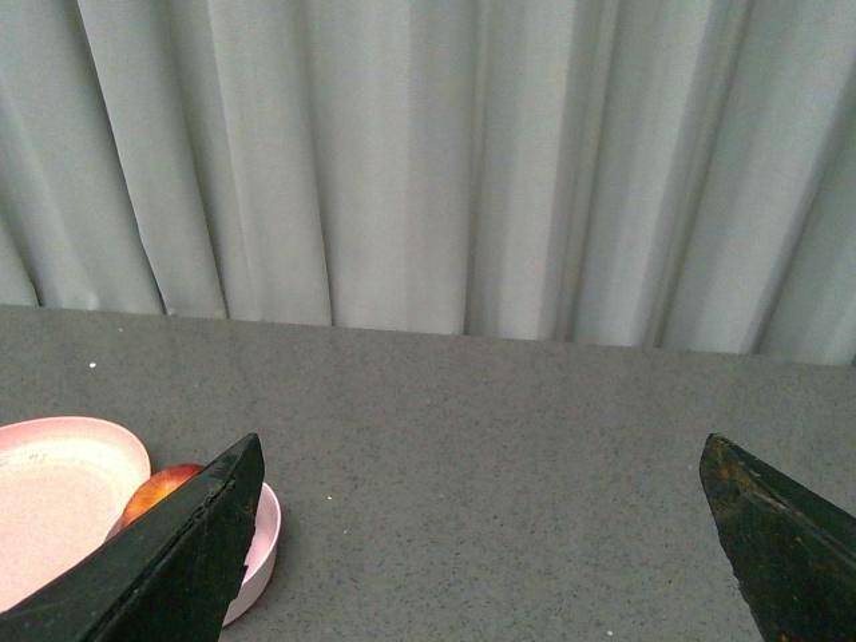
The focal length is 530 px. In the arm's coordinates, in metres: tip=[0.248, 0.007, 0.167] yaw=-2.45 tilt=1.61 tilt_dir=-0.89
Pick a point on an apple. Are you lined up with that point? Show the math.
Apple: pixel (143, 494)
Where the gripper would land if it went straight down: below the image
Gap right in the image ≈ -0.200 m
Gap up in the image ≈ 0.181 m
Image right, in the arm's axes = (cos(yaw), sin(yaw)) = (cos(-2.45), sin(-2.45)) = (-0.770, -0.638)
Image up, in the arm's axes = (-sin(yaw), cos(yaw)) = (0.638, -0.770)
Move = gap right × image right + gap up × image up = -0.200 × (-0.770, -0.638) + 0.181 × (0.638, -0.770) = (0.269, -0.012) m
New position = tip + move = (0.248, 0.007) + (0.269, -0.012) = (0.517, -0.005) m
Distance to move = √(0.269² + (-0.012)²) = 0.269 m
Lined up (within 0.02 m)? 0.269 ≥ 0.02, so no
